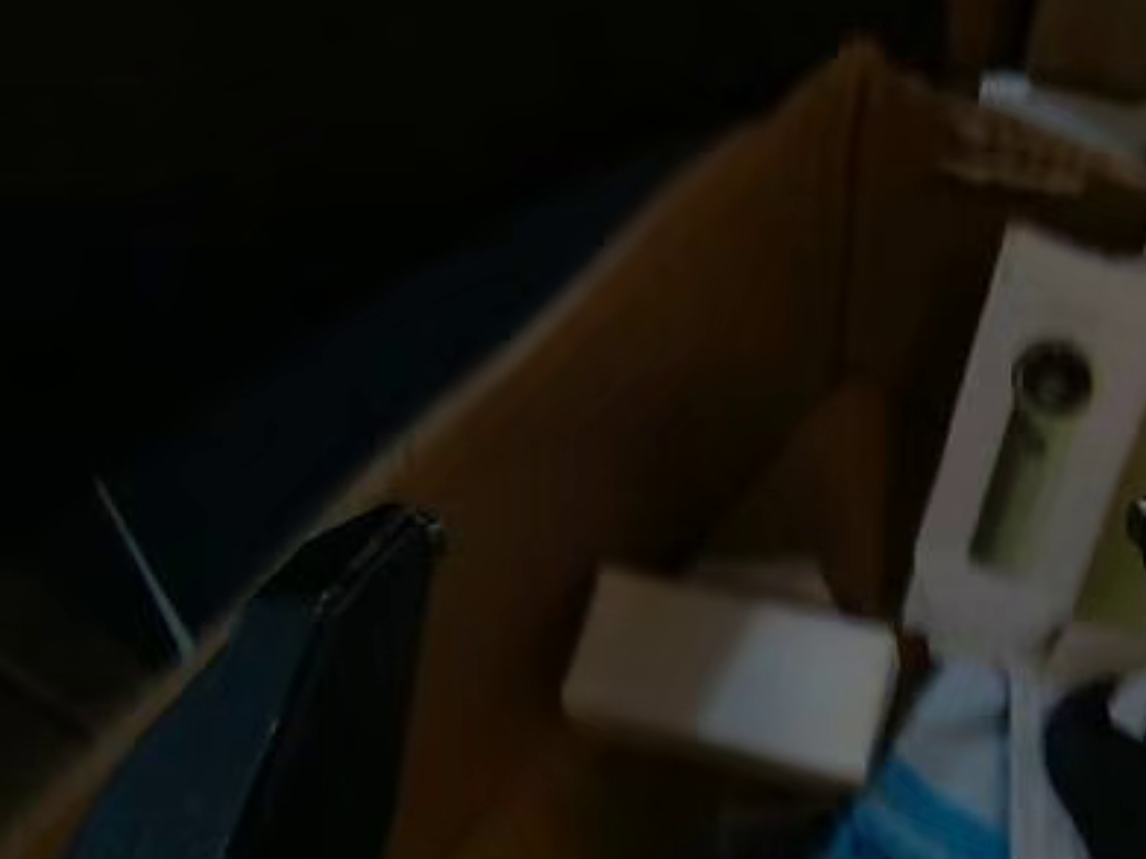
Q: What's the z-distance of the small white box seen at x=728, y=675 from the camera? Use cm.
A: About 35.7 cm.
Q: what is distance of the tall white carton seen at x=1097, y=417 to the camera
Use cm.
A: About 34.6 cm.
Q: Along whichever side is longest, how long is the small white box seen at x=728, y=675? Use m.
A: About 0.094 m.
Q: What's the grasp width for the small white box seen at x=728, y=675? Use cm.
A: About 4.7 cm.
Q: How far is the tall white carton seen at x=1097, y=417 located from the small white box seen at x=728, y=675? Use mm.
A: About 133 mm.
